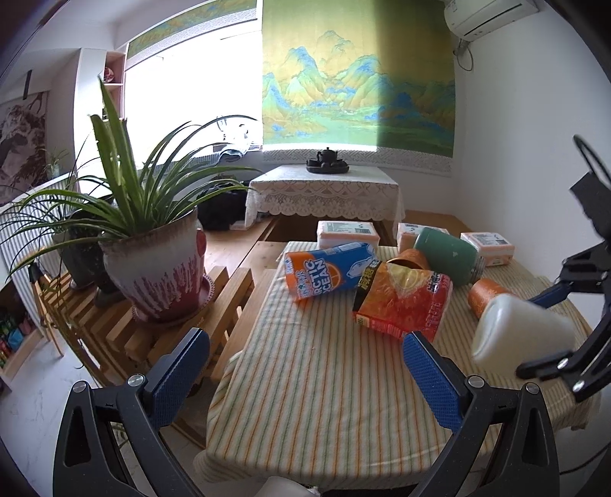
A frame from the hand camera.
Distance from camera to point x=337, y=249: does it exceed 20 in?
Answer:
No
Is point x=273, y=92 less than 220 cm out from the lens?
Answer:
Yes
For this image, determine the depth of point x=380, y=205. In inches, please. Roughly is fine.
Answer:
41 in
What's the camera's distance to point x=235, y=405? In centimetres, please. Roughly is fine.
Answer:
18 cm
